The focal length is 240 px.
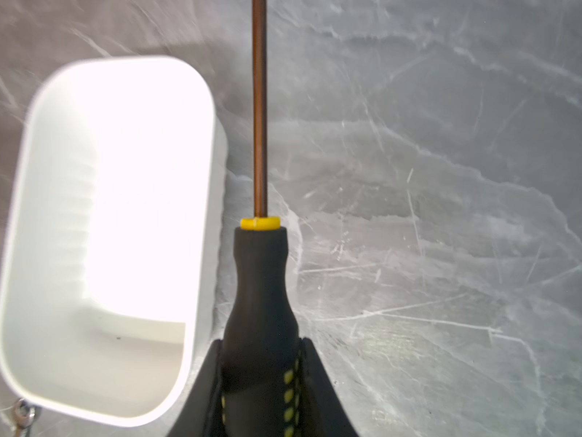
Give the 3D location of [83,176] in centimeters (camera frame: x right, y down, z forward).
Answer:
(-20.6, -3.9, 22.3)

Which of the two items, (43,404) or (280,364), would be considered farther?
(43,404)

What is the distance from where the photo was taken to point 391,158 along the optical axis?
0.221 meters

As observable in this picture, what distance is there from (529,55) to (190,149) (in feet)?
0.996

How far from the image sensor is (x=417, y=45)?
227mm

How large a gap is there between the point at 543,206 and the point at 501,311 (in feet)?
0.273

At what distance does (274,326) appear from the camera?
2.95 inches

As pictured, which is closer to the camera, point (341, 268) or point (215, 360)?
point (215, 360)

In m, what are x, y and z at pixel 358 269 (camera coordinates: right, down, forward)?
(0.056, 0.040, 0.216)

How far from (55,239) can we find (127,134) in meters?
0.115

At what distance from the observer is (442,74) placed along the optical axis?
0.732 feet

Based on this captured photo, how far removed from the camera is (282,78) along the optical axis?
0.235 metres

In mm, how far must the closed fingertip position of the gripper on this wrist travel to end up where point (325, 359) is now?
138

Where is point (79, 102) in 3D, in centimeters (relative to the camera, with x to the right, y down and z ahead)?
(-19.0, -9.8, 20.1)

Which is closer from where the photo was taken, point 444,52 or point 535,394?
point 535,394

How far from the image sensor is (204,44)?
246 mm

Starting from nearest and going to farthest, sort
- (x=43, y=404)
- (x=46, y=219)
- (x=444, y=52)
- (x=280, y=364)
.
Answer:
1. (x=280, y=364)
2. (x=43, y=404)
3. (x=46, y=219)
4. (x=444, y=52)

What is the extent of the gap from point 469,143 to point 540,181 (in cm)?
5.7

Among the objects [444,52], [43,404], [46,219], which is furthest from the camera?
[444,52]

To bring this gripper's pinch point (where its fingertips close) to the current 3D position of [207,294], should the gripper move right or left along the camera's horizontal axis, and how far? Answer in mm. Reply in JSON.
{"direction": "left", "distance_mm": 56}

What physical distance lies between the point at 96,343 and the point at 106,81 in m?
0.222

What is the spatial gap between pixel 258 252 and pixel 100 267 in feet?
0.790

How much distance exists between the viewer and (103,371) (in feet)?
0.633

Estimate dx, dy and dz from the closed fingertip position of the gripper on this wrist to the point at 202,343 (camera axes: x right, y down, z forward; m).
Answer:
(-0.059, 0.042, 0.091)

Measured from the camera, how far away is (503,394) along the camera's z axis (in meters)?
0.201

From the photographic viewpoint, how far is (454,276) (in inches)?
8.26

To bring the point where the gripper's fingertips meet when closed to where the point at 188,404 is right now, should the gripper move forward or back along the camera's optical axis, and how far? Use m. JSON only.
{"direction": "back", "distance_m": 0.031}
